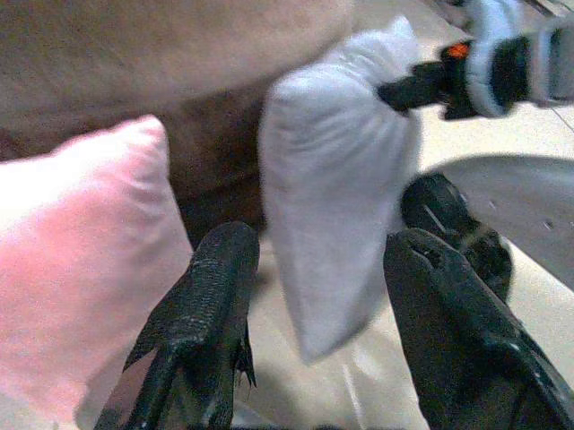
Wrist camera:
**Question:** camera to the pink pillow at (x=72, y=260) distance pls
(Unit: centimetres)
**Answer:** Approximately 26.4 centimetres.

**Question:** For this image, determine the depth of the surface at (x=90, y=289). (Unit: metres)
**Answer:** Approximately 0.283 metres.

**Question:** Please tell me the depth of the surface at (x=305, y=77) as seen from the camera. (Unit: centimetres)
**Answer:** Approximately 30.0 centimetres.

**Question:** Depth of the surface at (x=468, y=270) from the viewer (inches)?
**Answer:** Approximately 2.9 inches.

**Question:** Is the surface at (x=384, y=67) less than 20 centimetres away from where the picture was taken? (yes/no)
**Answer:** No.

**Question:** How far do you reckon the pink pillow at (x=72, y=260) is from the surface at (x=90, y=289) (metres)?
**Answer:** Approximately 0.032 metres.

